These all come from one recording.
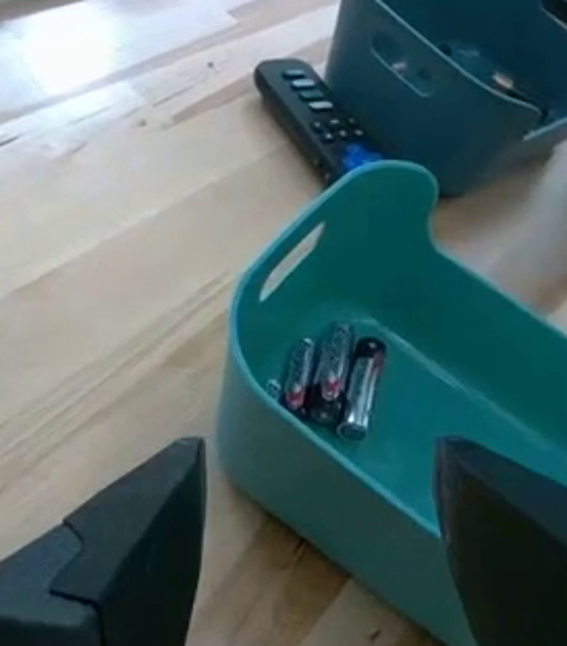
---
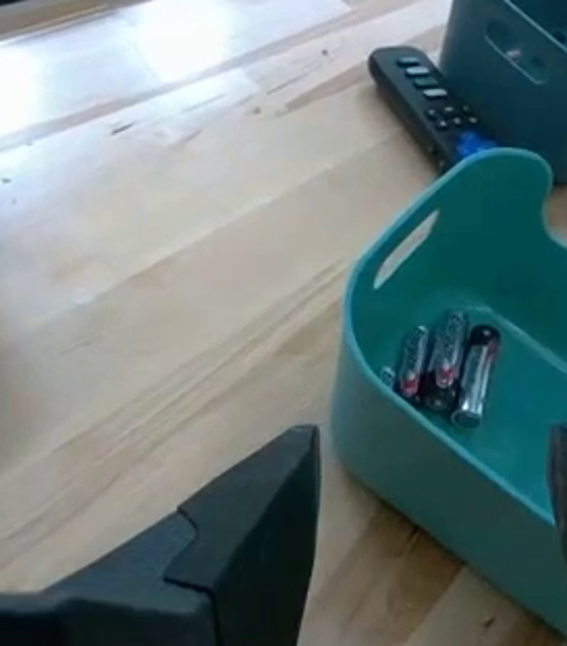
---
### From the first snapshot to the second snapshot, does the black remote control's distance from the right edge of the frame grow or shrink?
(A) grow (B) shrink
(B)

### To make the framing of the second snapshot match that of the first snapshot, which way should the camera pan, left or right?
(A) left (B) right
(B)

